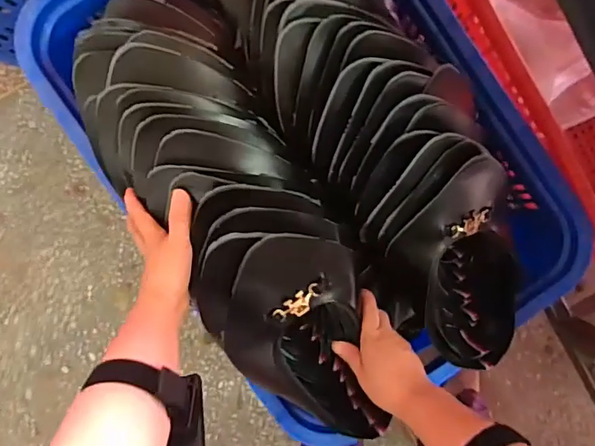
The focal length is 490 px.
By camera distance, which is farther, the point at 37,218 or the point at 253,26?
the point at 37,218

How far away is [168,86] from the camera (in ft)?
1.620

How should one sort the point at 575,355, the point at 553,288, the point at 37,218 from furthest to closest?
the point at 37,218 → the point at 575,355 → the point at 553,288

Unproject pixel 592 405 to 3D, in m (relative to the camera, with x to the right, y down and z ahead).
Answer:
(0.564, 0.347, 0.921)

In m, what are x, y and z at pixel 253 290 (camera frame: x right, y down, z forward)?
(-0.038, 0.060, 0.453)

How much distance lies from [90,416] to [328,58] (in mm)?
345

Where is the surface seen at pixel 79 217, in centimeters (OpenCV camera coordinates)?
(-39.9, -1.2, 94.8)

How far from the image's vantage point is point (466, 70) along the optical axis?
597 millimetres

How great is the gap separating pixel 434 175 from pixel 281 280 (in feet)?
0.581

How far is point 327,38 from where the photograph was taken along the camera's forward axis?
0.451 metres

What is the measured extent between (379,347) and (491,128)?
32.7 cm

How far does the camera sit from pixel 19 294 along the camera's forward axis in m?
0.963

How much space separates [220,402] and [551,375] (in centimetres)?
64.1

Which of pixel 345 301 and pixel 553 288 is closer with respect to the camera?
pixel 345 301

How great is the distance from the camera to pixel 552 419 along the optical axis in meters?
0.949

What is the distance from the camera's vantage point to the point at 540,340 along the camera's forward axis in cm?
93.6

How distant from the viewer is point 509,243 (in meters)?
0.549

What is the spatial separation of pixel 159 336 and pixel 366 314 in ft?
0.663

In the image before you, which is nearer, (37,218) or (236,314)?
(236,314)

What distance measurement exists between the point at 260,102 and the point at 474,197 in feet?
0.814

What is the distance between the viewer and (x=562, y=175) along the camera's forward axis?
0.591 metres

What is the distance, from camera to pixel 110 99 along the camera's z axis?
0.466 m

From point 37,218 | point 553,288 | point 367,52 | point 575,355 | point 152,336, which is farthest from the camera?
point 37,218
